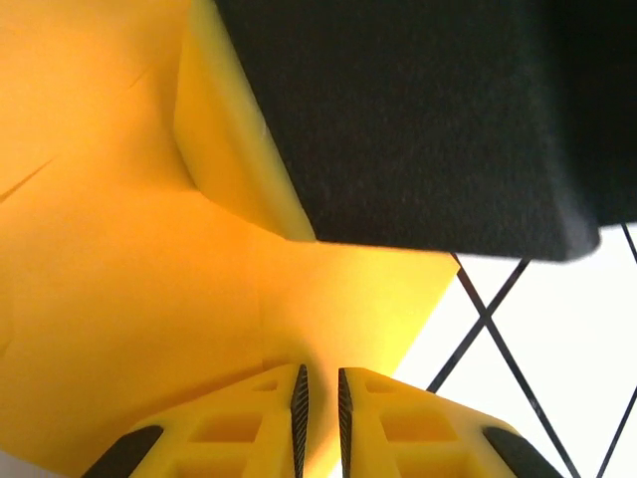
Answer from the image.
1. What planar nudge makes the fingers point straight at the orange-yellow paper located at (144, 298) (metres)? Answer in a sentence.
For a straight-on approach to the orange-yellow paper, shift the end effector 0.036 metres left and 0.027 metres up.
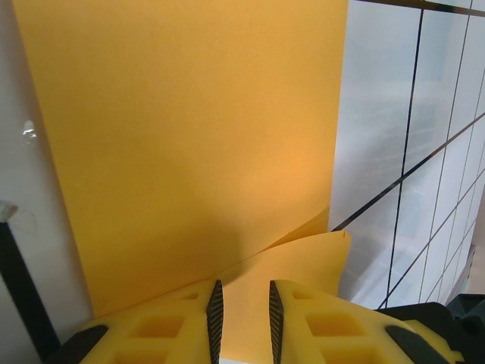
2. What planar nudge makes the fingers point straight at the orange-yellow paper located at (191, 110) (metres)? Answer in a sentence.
For a straight-on approach to the orange-yellow paper located at (191, 110), shift the end effector 0.014 metres left and 0.055 metres up.
